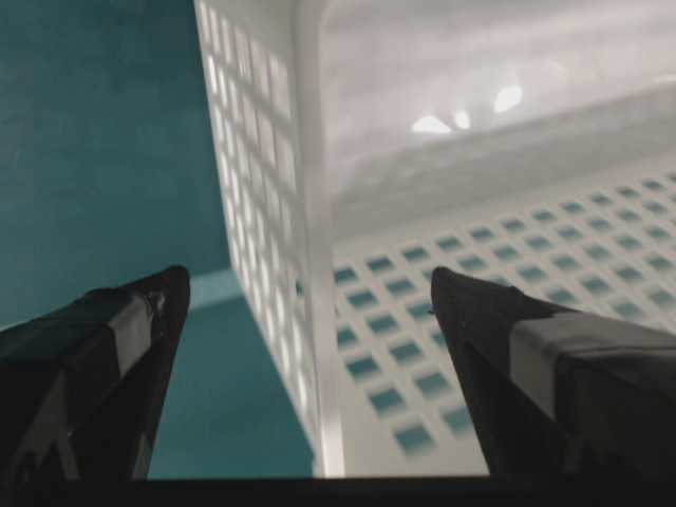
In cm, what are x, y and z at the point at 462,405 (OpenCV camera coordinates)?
(4.3, 4.8, 20.1)

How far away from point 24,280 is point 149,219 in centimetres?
4.9

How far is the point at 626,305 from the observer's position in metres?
0.233

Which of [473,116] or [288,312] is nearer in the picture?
[288,312]

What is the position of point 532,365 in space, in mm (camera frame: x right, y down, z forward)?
(33, 18, 102)

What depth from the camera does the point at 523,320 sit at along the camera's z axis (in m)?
0.111

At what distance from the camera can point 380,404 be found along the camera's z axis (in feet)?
0.674

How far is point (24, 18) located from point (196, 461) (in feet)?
0.628

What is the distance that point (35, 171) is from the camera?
22.5 centimetres

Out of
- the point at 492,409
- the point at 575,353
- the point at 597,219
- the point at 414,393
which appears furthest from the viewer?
the point at 597,219

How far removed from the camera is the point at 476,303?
12.7 centimetres

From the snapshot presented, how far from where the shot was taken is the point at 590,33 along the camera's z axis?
28.1 centimetres

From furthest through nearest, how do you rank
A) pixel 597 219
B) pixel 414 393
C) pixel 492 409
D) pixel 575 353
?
pixel 597 219 → pixel 414 393 → pixel 492 409 → pixel 575 353

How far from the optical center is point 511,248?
266 mm

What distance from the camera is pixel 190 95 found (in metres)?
0.235

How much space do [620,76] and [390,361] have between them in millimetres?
180

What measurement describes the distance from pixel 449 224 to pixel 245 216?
0.107 meters

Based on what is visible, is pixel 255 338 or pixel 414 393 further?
pixel 255 338

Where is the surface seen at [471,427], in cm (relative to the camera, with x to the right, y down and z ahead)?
(4.5, 5.2, 19.4)

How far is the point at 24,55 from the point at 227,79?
69mm

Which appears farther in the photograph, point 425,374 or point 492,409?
point 425,374

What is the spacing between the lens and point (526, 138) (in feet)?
0.959
